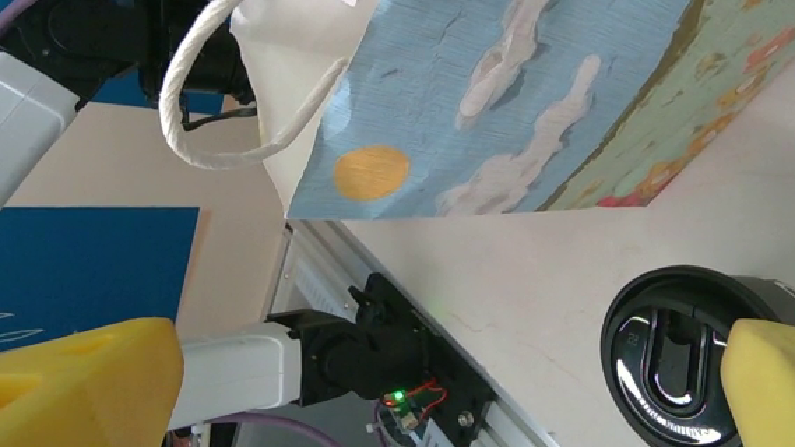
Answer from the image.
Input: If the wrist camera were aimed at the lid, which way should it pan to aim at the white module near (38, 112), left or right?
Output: left
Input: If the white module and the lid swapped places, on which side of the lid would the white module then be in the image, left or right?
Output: right
